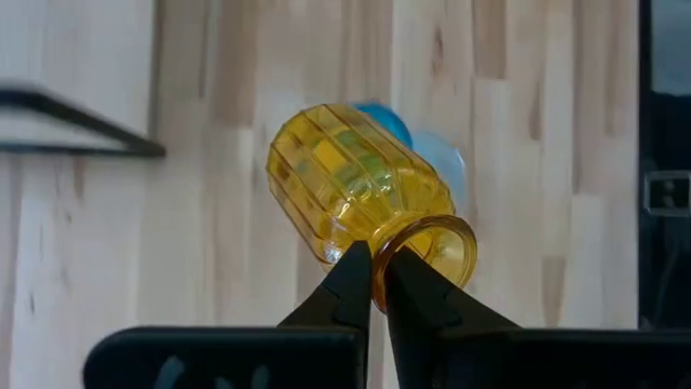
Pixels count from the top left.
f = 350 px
1. Depth estimate for the table seen at (518, 129), please.
A. 71.8 cm
B. 137.0 cm
C. 37.6 cm
C
2. How far into the scene is point (412, 339), counting from the camera?
A. 7.0 cm
B. 13.7 cm
A
3. Between point (406, 112) and the table seen at (518, 129), what's the distance?
A. 49.5 cm
B. 13.0 cm
C. 25.4 cm
B
